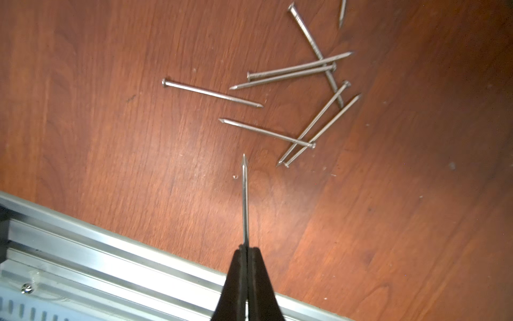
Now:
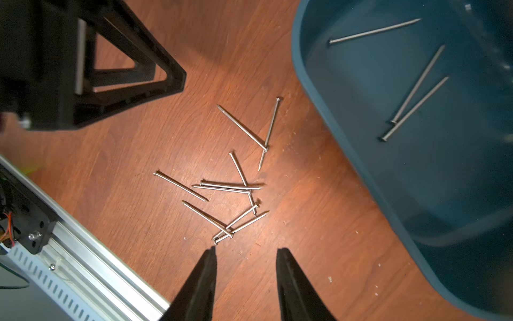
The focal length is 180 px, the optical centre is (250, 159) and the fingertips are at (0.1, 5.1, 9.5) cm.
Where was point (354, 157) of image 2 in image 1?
out of view
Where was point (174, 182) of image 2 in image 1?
[200, 91]
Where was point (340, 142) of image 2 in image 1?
out of view
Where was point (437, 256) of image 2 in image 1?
out of view
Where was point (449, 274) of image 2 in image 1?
out of view
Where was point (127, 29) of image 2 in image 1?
out of view
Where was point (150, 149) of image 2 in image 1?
[144, 45]
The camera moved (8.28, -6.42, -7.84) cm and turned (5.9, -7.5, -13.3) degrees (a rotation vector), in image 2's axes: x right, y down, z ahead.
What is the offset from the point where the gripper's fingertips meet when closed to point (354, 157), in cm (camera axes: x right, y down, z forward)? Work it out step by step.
In image 1: out of view, so can't triangulate
Depth by eye ≈ 11.7 cm
Right of the camera = (x - centre x) * depth / focal length = (354 - 250) * 11.7 / 180 = 6.8 cm
Down from the camera = (y - centre y) * depth / focal length = (157 - 159) * 11.7 / 180 = -0.1 cm
Offset = (right, down, depth) - fingertips = (6.8, -0.1, 11.7) - (0.1, 5.1, 9.5) = (6.7, -5.2, 2.2) cm
Is that point where the fingertips would close? no
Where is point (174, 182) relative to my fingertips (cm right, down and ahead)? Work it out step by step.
In image 1: (200, 91)
Lens distortion: small
Without the rotation = (200, 91) rotated by (-5.9, 7.5, 13.3) degrees = (240, 106)
Shift in y = 106 - 182 = -76 px
Pixels from centre = 106 - 159 = -53 px
Depth = (focal length * move down - pixels from centre * move ahead) / shift = (180 * (-6.42) - (-53) * (-7.84)) / (-76) = (-1155.6 - 415.52) / (-76) = -1571.12 / (-76) = 20.7 cm
Right of the camera = (x - centre x) * depth / focal length = (174 - 250) * 20.7 / 180 = -8.7 cm
Down from the camera = (y - centre y) * depth / focal length = (182 - 159) * 20.7 / 180 = 2.6 cm
Offset = (right, down, depth) - fingertips = (-8.7, 2.6, 20.7) - (0.1, 5.1, 9.5) = (-8.8, -2.5, 11.2) cm
Is that point where the fingertips would close? no
